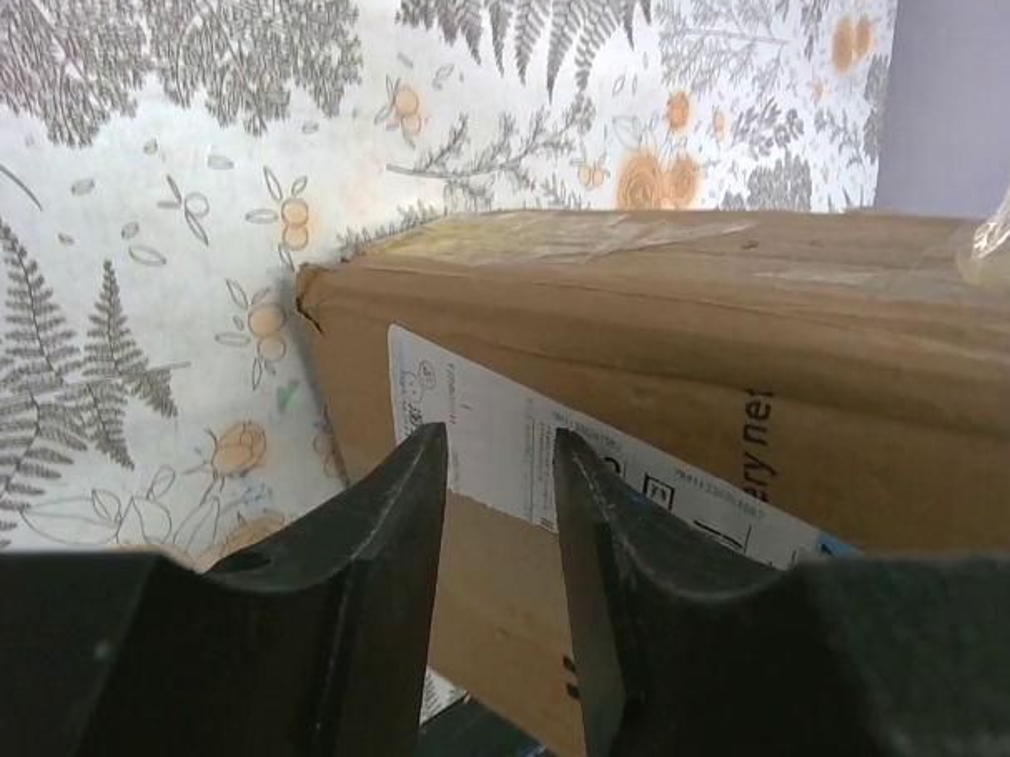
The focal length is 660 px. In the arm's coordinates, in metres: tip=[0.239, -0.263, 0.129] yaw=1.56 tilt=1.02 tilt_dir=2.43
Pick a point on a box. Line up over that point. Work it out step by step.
Box: at (797, 378)
Where the gripper would land: (275, 379)
Error right in the picture ≈ 0.003 m
Error up in the picture ≈ 0.024 m
Picture right, in the arm's axes = (cos(yaw), sin(yaw)) = (cos(1.56), sin(1.56)) = (0.011, 1.000)
Picture up, in the arm's axes = (-sin(yaw), cos(yaw)) = (-1.000, 0.011)
Move = error right * picture right + error up * picture up = 0.003 * (0.011, 1.000) + 0.024 * (-1.000, 0.011) = (-0.024, 0.003) m
New position = tip + move = (0.239, -0.263) + (-0.024, 0.003) = (0.215, -0.260) m
Length of the move = sqrt((-0.024)^2 + 0.003^2) = 0.024 m
Already lined up (within 0.02 m)? 0.024 >= 0.02, so no
